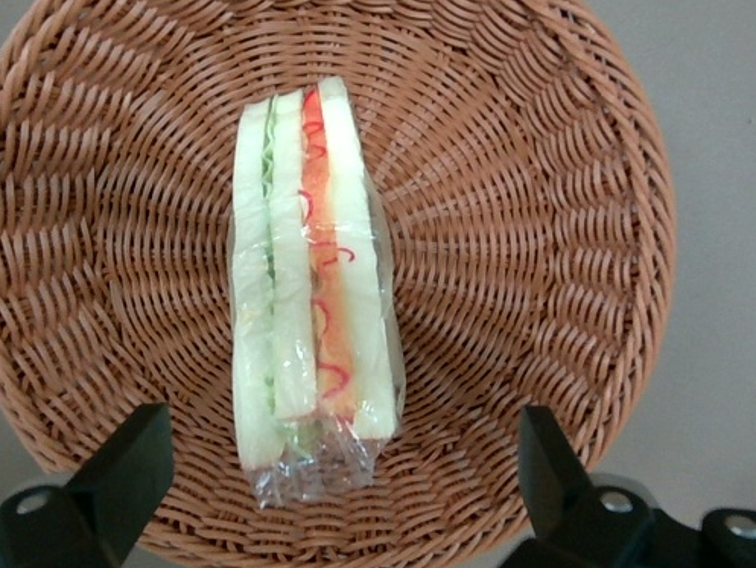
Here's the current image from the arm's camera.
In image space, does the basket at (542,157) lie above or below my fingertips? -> above
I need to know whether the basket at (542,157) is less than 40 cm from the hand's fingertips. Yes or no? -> yes
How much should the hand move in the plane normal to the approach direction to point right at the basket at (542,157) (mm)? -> 82 right, 65 up
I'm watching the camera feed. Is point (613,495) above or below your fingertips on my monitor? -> below
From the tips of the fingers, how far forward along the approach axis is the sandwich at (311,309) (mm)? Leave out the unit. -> 22
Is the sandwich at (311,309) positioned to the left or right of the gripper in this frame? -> left
